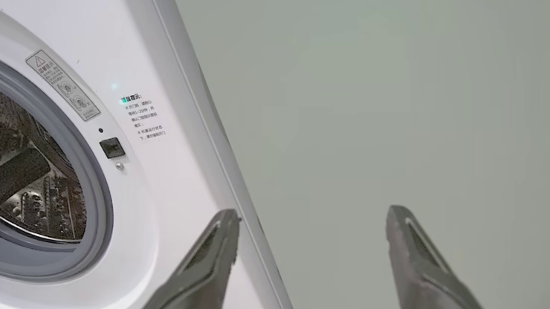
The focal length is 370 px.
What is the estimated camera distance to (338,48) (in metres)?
0.334

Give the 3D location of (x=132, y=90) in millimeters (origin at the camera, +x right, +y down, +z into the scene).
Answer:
(-139, -62, 372)

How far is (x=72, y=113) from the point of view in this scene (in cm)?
41.6

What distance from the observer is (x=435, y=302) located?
2.94 inches

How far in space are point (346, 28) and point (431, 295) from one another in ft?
0.953

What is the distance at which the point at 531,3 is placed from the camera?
295mm

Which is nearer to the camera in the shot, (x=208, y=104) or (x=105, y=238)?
(x=208, y=104)

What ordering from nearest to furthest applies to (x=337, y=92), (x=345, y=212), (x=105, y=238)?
1. (x=337, y=92)
2. (x=345, y=212)
3. (x=105, y=238)

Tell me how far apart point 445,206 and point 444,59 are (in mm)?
167

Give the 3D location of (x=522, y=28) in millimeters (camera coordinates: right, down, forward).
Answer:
(223, -114, 305)

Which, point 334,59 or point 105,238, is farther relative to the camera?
point 105,238

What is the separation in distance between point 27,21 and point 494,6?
428mm

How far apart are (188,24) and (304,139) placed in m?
0.155

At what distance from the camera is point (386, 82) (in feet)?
1.120

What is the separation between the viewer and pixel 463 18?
0.308 meters

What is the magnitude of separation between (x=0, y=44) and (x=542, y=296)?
69.9 centimetres

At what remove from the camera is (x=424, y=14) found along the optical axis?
311 millimetres

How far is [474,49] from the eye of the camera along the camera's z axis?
31.8 centimetres

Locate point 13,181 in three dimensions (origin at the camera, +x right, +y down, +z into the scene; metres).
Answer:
(-0.440, 0.046, 0.644)

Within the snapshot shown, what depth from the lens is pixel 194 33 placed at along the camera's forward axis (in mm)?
344

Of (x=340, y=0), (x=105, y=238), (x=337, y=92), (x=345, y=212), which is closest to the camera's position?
(x=340, y=0)

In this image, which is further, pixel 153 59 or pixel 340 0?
pixel 153 59

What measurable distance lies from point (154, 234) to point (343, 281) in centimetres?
24.6
